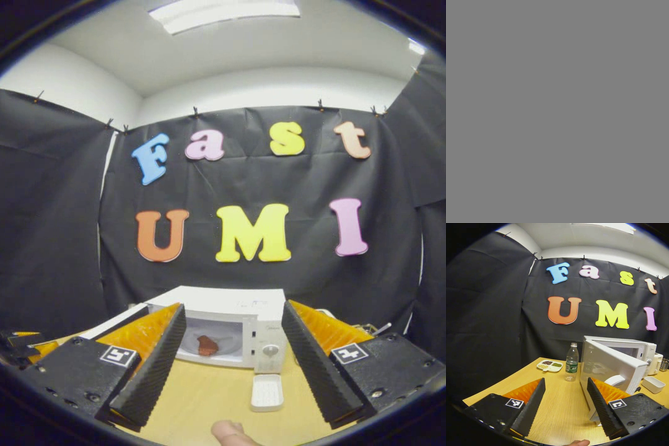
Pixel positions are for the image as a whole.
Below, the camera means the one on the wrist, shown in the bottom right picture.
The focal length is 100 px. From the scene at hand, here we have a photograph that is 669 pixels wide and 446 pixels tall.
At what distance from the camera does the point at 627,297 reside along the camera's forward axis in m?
0.76

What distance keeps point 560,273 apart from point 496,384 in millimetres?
1147

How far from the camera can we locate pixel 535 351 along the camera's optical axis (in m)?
0.88

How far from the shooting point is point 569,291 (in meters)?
0.86

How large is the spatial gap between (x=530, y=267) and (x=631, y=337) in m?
1.33

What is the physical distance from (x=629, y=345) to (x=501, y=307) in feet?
2.92

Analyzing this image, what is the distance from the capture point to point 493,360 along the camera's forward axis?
0.62 metres

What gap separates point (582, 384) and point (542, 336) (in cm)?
59.4

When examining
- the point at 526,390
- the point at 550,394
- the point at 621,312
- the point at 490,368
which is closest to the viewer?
the point at 526,390

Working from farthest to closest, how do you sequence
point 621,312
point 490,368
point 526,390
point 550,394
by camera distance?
point 621,312 → point 490,368 → point 550,394 → point 526,390

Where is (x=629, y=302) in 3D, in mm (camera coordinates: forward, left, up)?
(756, -712, 374)

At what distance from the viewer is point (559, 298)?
0.86 meters

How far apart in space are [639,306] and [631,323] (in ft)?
0.84

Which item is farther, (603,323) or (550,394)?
(603,323)

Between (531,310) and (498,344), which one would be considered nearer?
(498,344)

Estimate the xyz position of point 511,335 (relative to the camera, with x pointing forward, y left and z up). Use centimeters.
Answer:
(77.4, 39.3, -0.6)

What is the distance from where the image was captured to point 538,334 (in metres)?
0.86

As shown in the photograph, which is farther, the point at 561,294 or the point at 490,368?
the point at 561,294

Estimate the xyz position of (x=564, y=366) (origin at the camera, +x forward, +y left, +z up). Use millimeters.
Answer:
(635, -45, -243)

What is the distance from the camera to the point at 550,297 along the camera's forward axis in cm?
87.0

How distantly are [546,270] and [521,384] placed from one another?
3.816ft

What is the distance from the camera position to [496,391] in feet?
0.87

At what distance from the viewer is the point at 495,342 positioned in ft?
2.13
